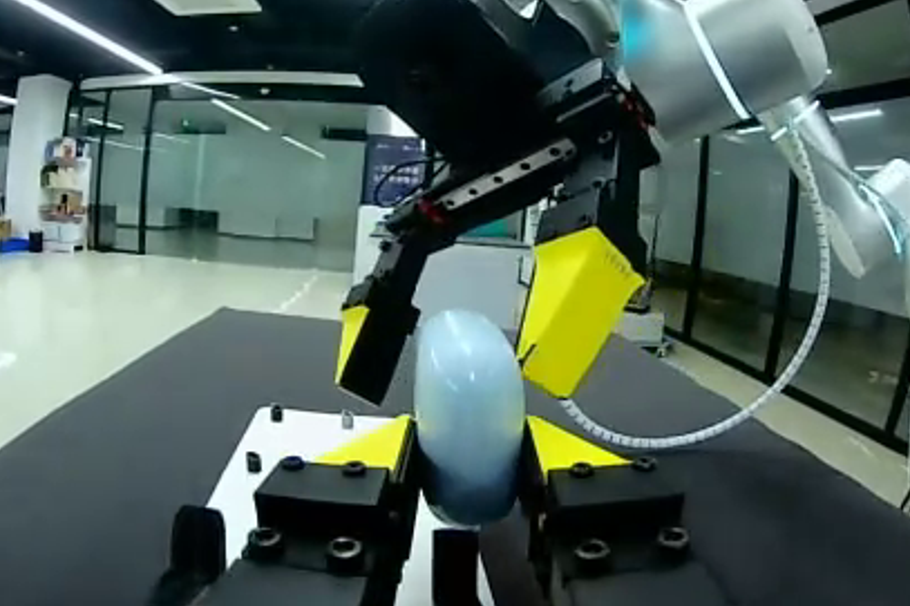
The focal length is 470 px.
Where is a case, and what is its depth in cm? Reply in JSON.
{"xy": [472, 399], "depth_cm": 9.8}
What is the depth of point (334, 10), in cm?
333.7
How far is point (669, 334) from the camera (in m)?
3.58
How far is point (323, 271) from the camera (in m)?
4.48
